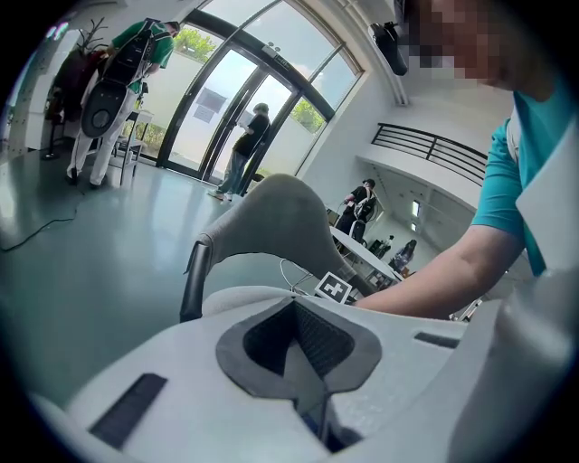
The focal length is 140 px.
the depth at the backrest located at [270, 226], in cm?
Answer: 41.9
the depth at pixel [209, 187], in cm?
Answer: 211.0
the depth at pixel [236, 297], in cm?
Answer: 33.6
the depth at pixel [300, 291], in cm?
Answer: 117.6
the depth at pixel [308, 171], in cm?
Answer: 279.2
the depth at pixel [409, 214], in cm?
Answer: 438.8
